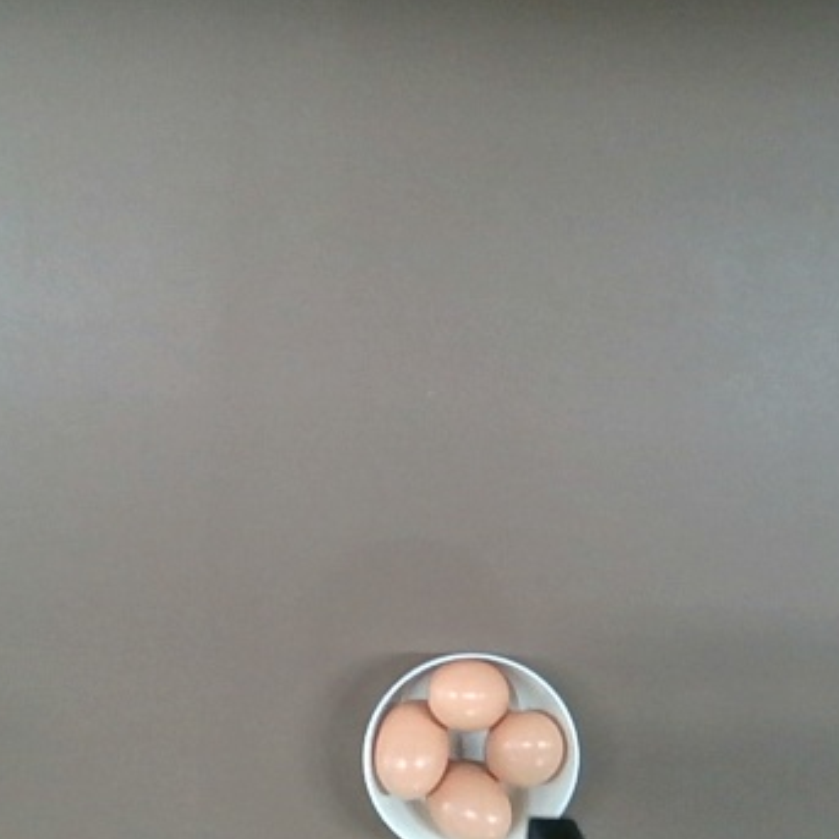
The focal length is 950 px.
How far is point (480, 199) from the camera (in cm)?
54.1
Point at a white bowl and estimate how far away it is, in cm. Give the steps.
Position in the image: (407, 818)
Opposite edges: (394, 832), (544, 681)
Size in the image = √((544 − 394)² + (832 − 681)²) = 213 px
Physical size ≈ 11.9 cm
Distance = focal length × physical size / size in the image = 950 × 11.9 / 213 = 53.1 cm
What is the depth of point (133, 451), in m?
0.56
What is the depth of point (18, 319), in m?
0.55
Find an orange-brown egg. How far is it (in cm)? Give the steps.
Position in the image: (468, 808)
Opposite edges: (437, 783), (508, 832)
Size in the image = √((508 − 437)² + (832 − 783)²) = 86 px
Physical size ≈ 4.5 cm
Distance = focal length × physical size / size in the image = 950 × 4.5 / 86 = 49.7 cm
